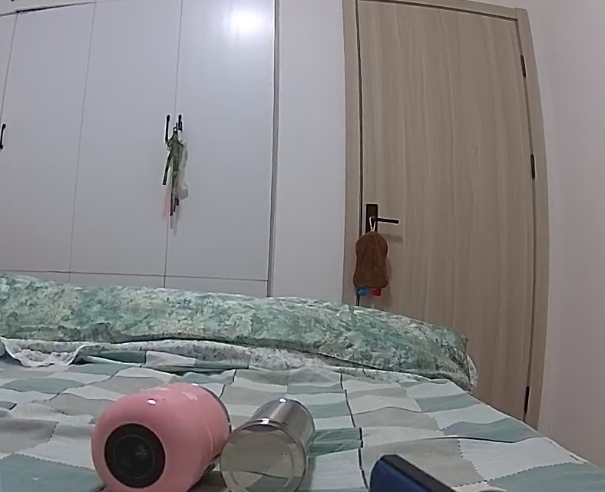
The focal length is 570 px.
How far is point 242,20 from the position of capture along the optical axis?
2540 mm

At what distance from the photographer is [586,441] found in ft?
6.449

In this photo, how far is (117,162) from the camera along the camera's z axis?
2.431 metres

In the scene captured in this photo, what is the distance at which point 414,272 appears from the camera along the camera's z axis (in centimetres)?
241.8

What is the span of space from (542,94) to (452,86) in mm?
474

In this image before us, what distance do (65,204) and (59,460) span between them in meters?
2.178

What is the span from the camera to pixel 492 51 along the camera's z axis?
8.446 ft

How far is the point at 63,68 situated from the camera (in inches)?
97.81

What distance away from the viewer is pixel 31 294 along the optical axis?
1309mm

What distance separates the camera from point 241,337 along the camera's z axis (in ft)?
3.767

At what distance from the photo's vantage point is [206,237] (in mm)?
2399

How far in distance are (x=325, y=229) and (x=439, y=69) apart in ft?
3.139

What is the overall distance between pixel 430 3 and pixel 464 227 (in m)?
1.108

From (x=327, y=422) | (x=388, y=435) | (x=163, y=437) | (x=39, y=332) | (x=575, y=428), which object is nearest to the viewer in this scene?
(x=163, y=437)

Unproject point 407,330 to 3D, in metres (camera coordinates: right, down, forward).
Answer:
(0.239, 0.183, 1.263)

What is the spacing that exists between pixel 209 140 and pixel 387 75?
86.6 centimetres

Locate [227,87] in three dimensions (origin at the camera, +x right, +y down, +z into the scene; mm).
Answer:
(-313, -716, 2492)

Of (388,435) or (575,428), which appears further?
(575,428)

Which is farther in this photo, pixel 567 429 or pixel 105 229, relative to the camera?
pixel 105 229

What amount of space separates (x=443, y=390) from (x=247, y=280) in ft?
5.093

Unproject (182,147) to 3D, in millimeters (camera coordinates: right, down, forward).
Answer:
(-512, -437, 2443)

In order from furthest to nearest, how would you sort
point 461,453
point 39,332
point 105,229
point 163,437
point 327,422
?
point 105,229, point 39,332, point 327,422, point 461,453, point 163,437
